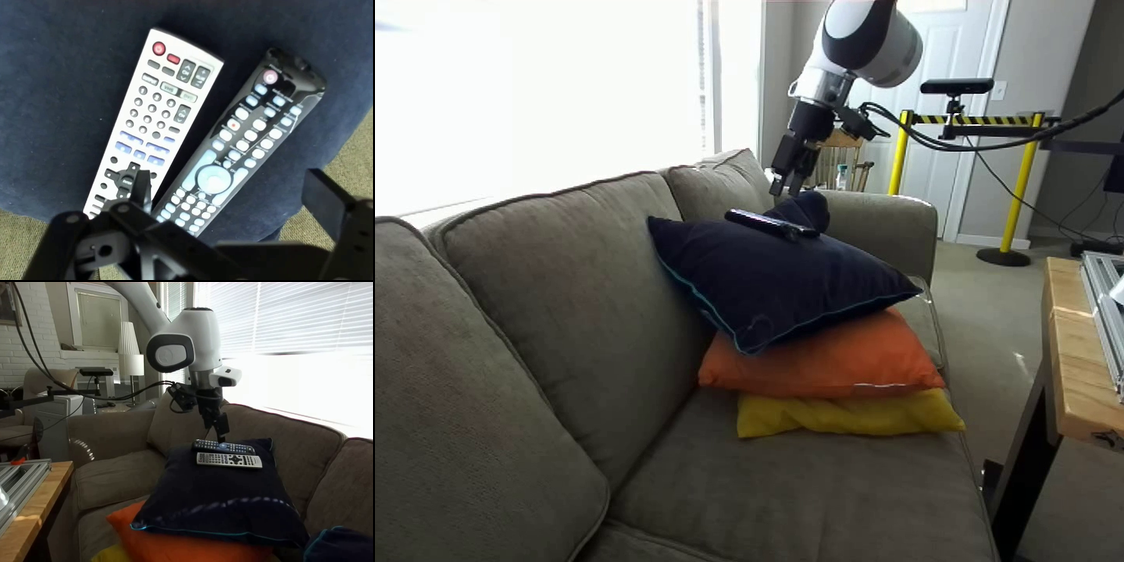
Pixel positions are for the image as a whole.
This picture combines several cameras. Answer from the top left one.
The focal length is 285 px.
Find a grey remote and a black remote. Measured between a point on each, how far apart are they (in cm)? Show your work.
Grey remote: at (149, 126), depth ~ 20.5 cm
Black remote: at (240, 145), depth ~ 20.1 cm
Gap in the image plane ~ 6.6 cm
Depth gap = 20.5 - 20.1 = 0.4 cm
Distance = sqrt(gap in the image plane**2 + depth gap**2) = sqrt(6.6**2 + 0.4**2) = 6.6 cm
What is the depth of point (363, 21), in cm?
21.5
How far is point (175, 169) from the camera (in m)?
0.241
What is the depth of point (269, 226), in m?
0.291
